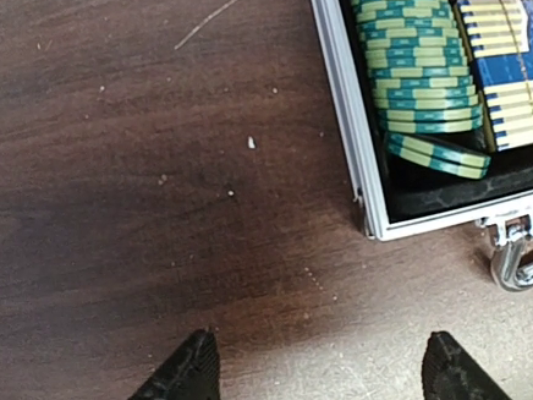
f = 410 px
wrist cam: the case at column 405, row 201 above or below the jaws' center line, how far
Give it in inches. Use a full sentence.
In the gripper frame, the vertical correction needed to align with the case at column 405, row 201 is 0.6 inches up.
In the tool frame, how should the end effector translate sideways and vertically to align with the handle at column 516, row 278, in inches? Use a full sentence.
To line the gripper up with the handle at column 516, row 278 in its own frame, it should move 3.3 inches to the right and 1.1 inches down.
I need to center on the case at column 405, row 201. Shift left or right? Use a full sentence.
Aligning the TCP with the case at column 405, row 201 requires a shift to the right.
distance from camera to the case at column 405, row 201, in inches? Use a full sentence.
The case at column 405, row 201 lies at roughly 5.1 inches from the camera.
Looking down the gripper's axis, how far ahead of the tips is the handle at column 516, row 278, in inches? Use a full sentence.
The fingertips would draw level with the handle at column 516, row 278 after a forward move of 2.1 inches.
